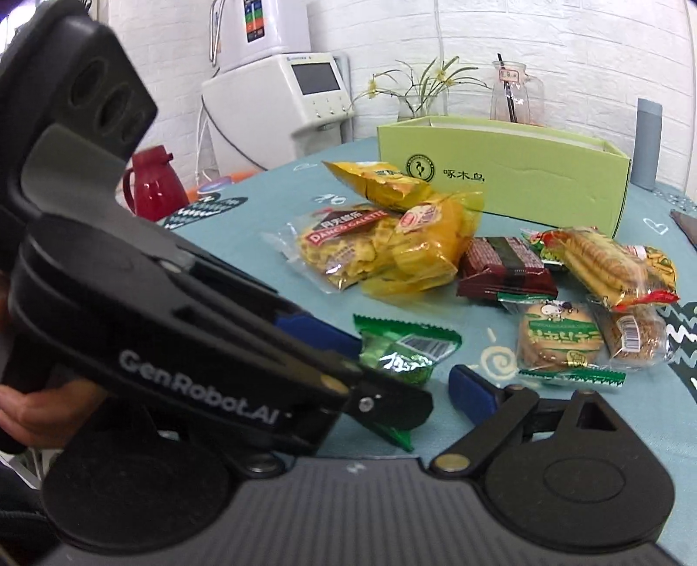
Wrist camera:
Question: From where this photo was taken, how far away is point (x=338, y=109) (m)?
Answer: 0.821 meters.

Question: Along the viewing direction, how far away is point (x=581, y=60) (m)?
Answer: 0.469 meters.

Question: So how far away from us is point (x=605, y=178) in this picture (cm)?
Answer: 23.1 centimeters.

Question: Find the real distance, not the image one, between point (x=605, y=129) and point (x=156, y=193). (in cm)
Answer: 101.4 centimeters.

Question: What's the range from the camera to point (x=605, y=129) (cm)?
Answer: 52.7 centimeters.

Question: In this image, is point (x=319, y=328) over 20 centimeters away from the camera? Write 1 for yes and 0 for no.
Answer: 0

